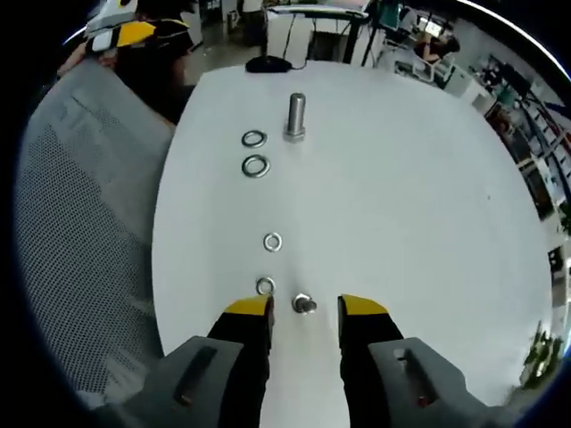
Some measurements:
Prompt: Can you tell how far the white table at 410,197 is from the camera?
Response: 22.5 cm

Prompt: Please report the distance between the lens and the upright threaded stud at 295,118.
Response: 21.5 cm

Prompt: What's the distance from my viewpoint to the point at 245,307?
Response: 9.1 cm

